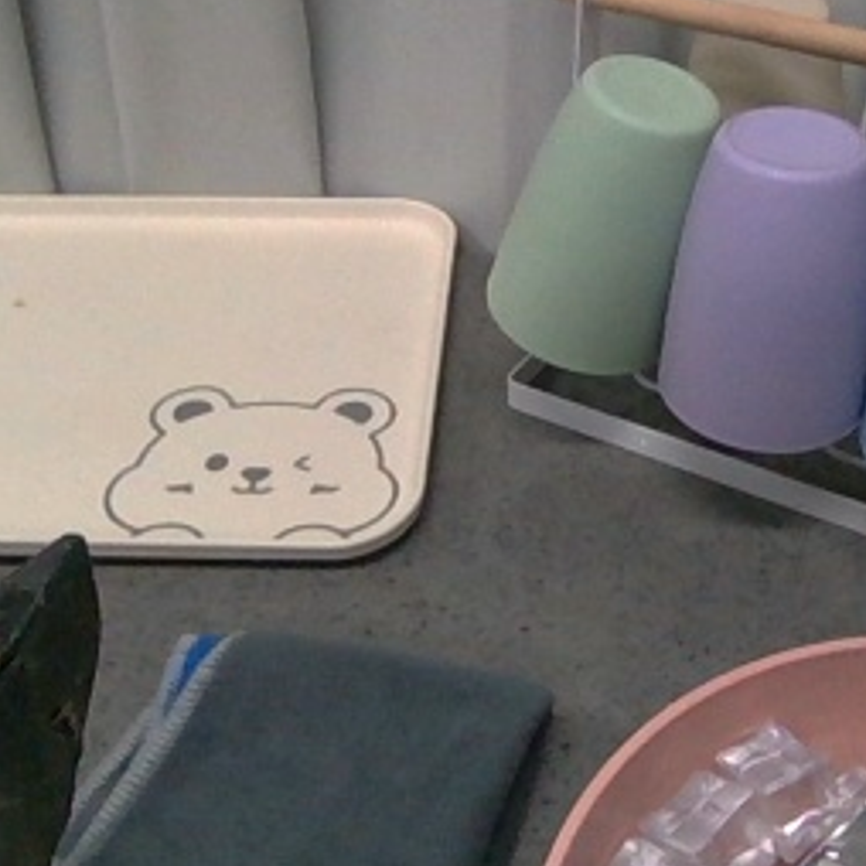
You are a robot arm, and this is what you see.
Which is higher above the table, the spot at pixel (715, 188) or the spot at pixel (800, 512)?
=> The spot at pixel (715, 188).
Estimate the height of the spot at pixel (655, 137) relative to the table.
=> 16 cm.
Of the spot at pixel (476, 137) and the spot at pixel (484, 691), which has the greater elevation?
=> The spot at pixel (476, 137).
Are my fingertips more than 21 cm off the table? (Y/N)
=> Y.
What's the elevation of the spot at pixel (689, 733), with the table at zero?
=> 9 cm.
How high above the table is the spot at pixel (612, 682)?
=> 0 cm.
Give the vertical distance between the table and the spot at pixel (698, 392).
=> 7 cm.
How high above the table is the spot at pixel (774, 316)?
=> 11 cm.
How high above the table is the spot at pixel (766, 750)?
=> 8 cm.
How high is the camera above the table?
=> 35 cm.
